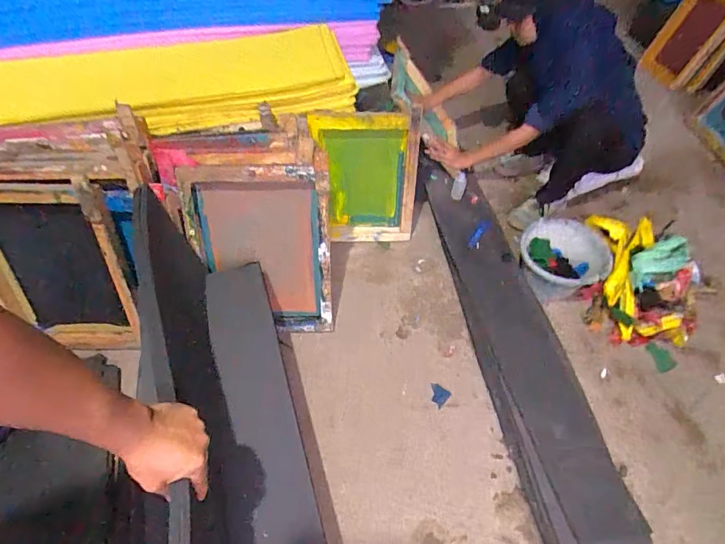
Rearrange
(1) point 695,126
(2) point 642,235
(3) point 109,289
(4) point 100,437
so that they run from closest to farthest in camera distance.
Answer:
(4) point 100,437 → (3) point 109,289 → (2) point 642,235 → (1) point 695,126

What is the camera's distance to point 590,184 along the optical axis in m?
1.41

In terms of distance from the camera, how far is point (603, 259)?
122.2 centimetres

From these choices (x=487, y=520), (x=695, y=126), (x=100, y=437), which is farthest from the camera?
(x=695, y=126)

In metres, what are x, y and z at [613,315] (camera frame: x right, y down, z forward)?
(0.687, 0.120, 1.179)

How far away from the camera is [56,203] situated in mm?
910

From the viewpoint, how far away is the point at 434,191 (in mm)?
1394

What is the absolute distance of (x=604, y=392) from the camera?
1.09 metres

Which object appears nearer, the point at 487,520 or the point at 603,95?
the point at 487,520

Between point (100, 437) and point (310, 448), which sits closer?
point (100, 437)

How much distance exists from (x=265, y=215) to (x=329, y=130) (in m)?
0.30

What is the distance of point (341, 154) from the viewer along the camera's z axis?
3.936ft

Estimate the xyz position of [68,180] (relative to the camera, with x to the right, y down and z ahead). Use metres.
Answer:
(-0.619, -0.193, 0.907)

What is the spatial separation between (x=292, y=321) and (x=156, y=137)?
22.18 inches

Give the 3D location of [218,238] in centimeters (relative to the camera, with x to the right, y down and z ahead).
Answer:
(-35.1, -8.2, 105.3)

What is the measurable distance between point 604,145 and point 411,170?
625mm

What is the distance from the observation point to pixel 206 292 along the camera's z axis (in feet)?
3.54

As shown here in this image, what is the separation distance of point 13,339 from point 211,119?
868mm

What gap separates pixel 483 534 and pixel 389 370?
410 mm

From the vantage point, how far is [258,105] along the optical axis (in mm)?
1084

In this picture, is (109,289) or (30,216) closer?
(30,216)

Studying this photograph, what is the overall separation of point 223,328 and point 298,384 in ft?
0.78

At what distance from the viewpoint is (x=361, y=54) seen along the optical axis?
134.6cm
